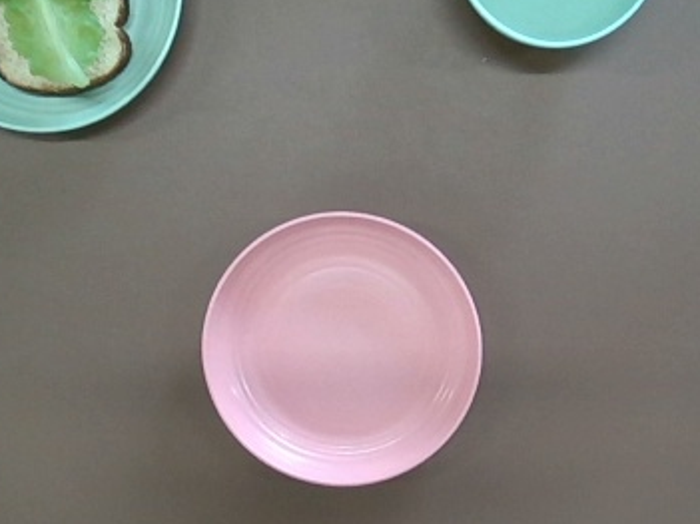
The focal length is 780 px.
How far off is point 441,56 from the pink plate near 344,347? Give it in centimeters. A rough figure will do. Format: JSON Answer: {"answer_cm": 22}
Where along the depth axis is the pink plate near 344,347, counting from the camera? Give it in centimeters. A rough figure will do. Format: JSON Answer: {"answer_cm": 57}
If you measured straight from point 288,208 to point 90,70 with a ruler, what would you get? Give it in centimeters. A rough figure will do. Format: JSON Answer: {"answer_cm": 16}
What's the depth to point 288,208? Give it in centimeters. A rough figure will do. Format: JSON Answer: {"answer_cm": 56}
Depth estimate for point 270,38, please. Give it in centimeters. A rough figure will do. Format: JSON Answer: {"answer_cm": 56}
